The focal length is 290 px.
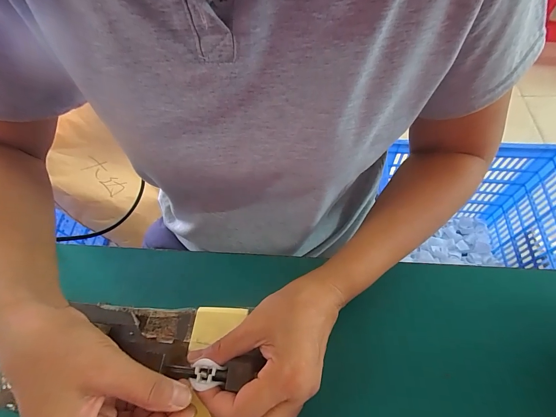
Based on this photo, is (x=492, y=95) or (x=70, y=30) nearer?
(x=70, y=30)

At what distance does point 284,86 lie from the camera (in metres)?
0.202

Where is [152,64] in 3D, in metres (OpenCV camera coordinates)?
(-0.084, -0.097, 0.198)

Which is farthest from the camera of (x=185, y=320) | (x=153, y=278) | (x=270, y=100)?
(x=153, y=278)

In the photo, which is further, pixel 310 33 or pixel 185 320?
pixel 185 320

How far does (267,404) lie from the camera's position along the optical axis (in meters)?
0.199

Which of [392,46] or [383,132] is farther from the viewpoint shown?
[383,132]

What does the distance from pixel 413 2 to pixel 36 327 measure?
0.300 m

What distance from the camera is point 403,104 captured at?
0.220m

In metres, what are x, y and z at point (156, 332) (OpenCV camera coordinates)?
(-0.119, 0.121, 0.288)

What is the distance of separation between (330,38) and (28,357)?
26.3 centimetres

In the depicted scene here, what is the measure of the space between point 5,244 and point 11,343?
3.23 inches

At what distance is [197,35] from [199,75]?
2.2 cm

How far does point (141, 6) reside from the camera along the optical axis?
175 millimetres

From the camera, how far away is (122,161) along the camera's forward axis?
0.920 meters

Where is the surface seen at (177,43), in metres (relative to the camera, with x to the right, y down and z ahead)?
(-0.063, -0.103, 0.183)

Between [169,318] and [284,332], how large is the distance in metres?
0.136

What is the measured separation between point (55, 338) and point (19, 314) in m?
0.027

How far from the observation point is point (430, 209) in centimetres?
28.0

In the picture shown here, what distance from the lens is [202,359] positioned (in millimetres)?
232

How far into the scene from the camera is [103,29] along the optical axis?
0.626 feet

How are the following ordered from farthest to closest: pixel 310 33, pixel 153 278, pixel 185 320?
1. pixel 153 278
2. pixel 185 320
3. pixel 310 33

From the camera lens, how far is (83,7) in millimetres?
187
